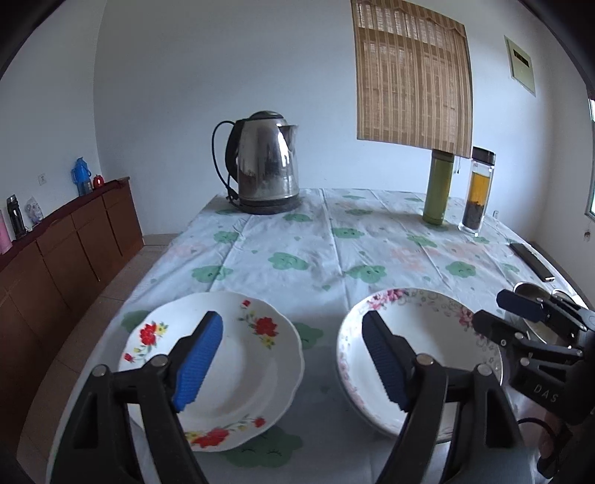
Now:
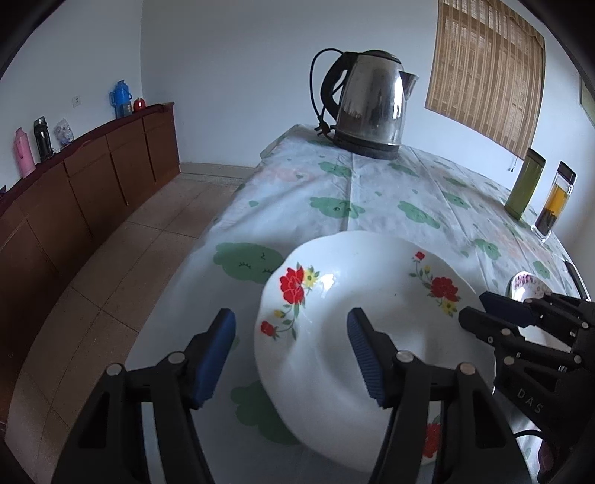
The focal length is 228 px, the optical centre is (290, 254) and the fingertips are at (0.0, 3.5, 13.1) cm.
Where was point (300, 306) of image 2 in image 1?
[152, 346]
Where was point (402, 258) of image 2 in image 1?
[232, 307]
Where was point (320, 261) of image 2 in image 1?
[168, 317]
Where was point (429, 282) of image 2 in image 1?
[254, 323]
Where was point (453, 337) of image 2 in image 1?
[268, 365]
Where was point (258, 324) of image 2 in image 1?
[122, 355]
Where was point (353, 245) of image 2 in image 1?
[193, 304]
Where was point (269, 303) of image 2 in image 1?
[131, 345]
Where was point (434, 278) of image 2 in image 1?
[258, 319]
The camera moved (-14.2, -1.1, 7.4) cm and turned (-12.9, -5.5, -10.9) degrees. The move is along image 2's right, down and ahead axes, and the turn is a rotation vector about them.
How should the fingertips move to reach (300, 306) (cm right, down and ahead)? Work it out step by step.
Match in image 1: (152, 346)
Lens distortion: too large to triangulate
Estimated depth: about 14.6 cm
Right of the camera = (x - centre x) * depth / focal length = (300 - 290) * 14.6 / 228 = 0.6 cm
Down from the camera = (y - centre y) * depth / focal length = (306 - 254) * 14.6 / 228 = 3.3 cm
Offset = (right, down, depth) - fingertips = (0.6, 3.3, 14.6) - (0.0, 3.5, 13.1) = (0.6, -0.2, 1.5) cm
Is that point where the fingertips would close? no
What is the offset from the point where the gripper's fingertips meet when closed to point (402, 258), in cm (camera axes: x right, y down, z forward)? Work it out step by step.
Match in image 1: (232, 307)
Lens distortion: too large to triangulate
Estimated depth: about 18.0 cm
Right of the camera: about 9.7 cm
Down from the camera: about 0.4 cm
Offset = (right, down, depth) - fingertips = (9.7, 0.4, 18.0) - (0.0, 3.5, 13.1) = (9.7, -3.1, 4.9) cm
Is that point where the fingertips would close? no
